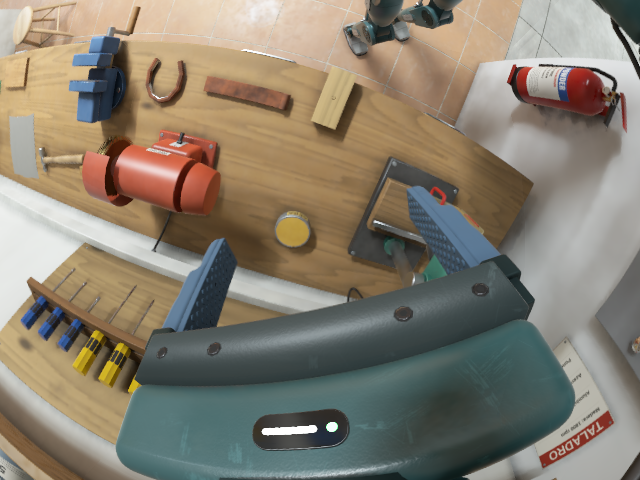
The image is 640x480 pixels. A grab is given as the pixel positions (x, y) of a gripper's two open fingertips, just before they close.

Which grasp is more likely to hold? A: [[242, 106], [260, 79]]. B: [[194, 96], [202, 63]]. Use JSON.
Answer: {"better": "A", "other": "misses"}

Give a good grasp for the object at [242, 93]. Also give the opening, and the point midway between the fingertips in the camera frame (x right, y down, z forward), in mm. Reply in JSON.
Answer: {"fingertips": [[241, 104], [248, 79]], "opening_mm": 65, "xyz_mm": [-181, -360, 545]}

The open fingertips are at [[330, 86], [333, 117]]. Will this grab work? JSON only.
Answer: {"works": false, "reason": "too_narrow"}

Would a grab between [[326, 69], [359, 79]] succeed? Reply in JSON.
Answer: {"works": false, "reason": "off_balance"}

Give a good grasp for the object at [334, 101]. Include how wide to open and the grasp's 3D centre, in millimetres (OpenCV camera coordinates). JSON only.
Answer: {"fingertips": [[317, 91], [348, 103]], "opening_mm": 80, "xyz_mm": [31, -335, 552]}

